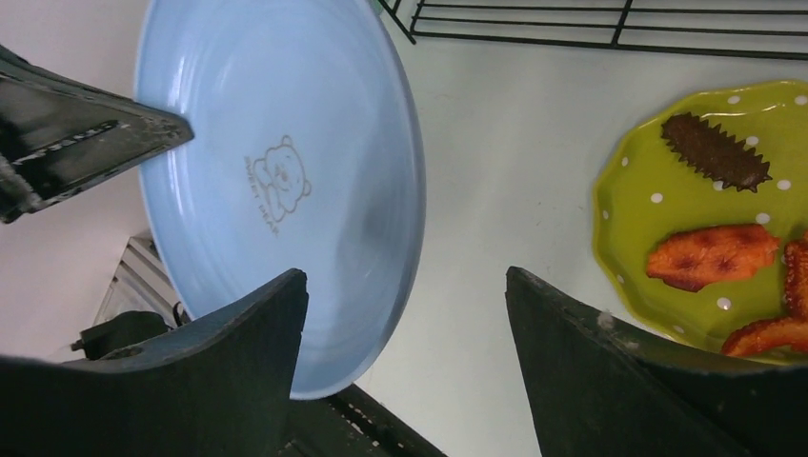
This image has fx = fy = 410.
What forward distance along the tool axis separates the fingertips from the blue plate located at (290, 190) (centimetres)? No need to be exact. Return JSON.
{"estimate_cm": 6}
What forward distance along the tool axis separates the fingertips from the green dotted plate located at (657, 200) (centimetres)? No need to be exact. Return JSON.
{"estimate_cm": 13}
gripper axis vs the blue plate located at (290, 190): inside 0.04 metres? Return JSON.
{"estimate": false}
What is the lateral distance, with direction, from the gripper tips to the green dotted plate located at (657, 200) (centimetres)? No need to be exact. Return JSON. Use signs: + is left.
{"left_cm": -19}
